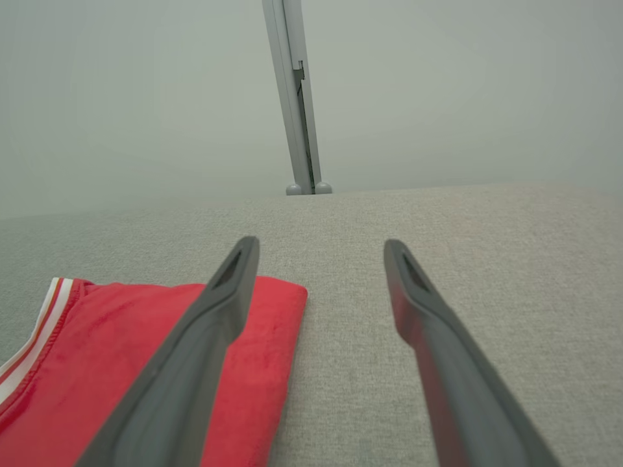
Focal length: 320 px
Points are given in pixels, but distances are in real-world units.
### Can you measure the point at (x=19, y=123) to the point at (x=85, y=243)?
about 24.4 inches

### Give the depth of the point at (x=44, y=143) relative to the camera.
about 30.8 inches

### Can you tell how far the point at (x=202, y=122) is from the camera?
about 27.3 inches

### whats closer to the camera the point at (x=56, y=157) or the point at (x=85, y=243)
the point at (x=85, y=243)

